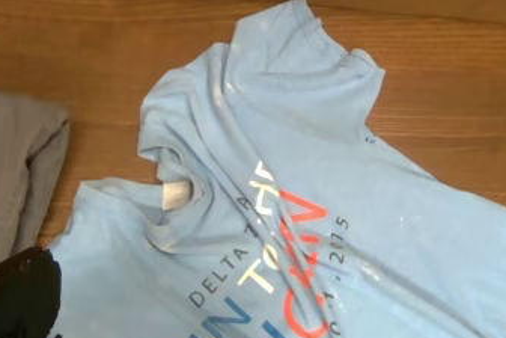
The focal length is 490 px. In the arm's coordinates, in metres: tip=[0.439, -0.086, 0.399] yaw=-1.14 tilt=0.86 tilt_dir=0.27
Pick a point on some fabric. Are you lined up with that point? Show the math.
Fabric: pixel (324, 264)
Going straight down, the gripper lands at: (210, 297)
Error right in the picture ≈ 0.111 m
Error up in the picture ≈ 0.033 m
Picture right, in the arm's axes = (cos(yaw), sin(yaw)) = (cos(-1.14), sin(-1.14)) = (0.418, -0.909)
Picture up, in the arm's axes = (-sin(yaw), cos(yaw)) = (0.909, 0.418)
Move = error right * picture right + error up * picture up = 0.111 * (0.418, -0.909) + 0.033 * (0.909, 0.418) = (0.076, -0.087) m
New position = tip + move = (0.439, -0.086) + (0.076, -0.087) = (0.515, -0.173) m
Length of the move = sqrt(0.076^2 + (-0.087)^2) = 0.116 m
Lined up (within 0.02 m)? 0.116 >= 0.02, so no
